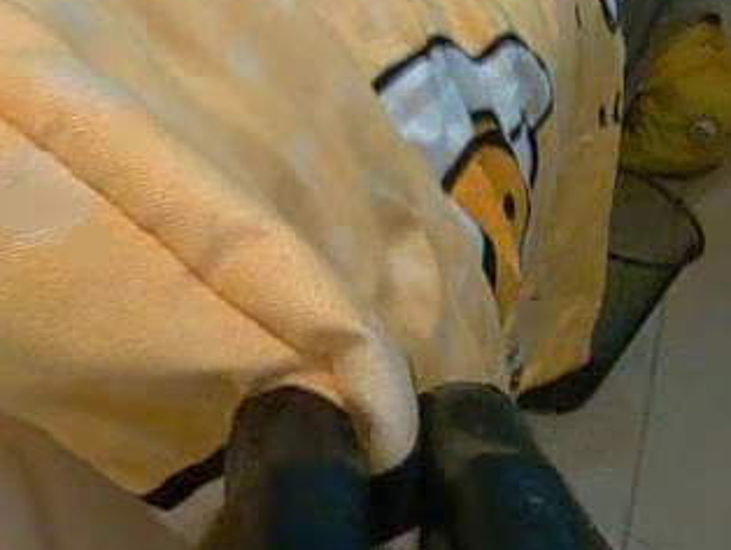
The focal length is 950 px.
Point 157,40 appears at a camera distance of 8.9 in.
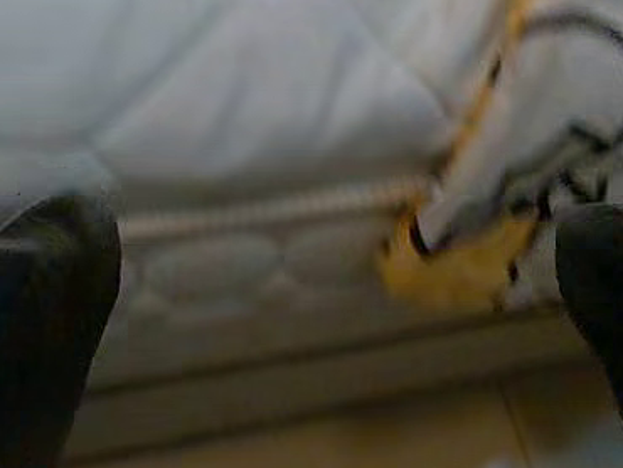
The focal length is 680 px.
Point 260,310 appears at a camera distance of 14.5 in.
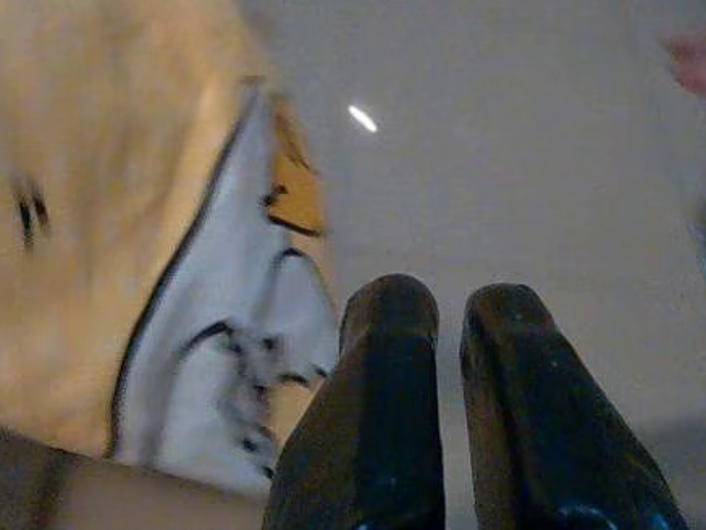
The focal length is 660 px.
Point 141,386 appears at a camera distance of 12.9 in.
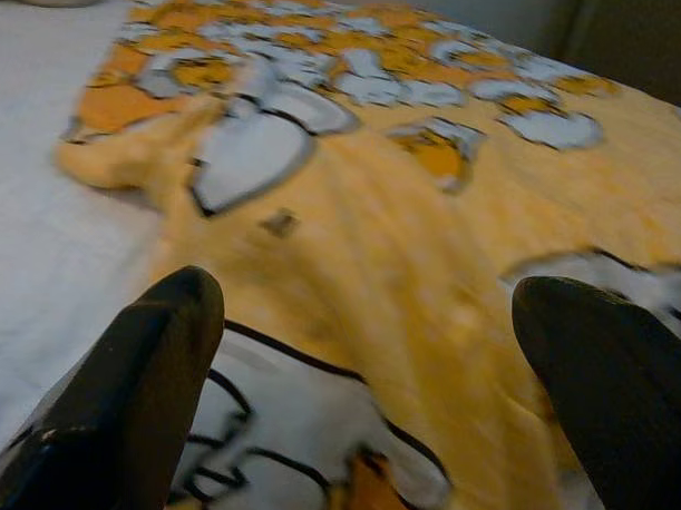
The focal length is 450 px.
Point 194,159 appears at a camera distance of 12.6 in.
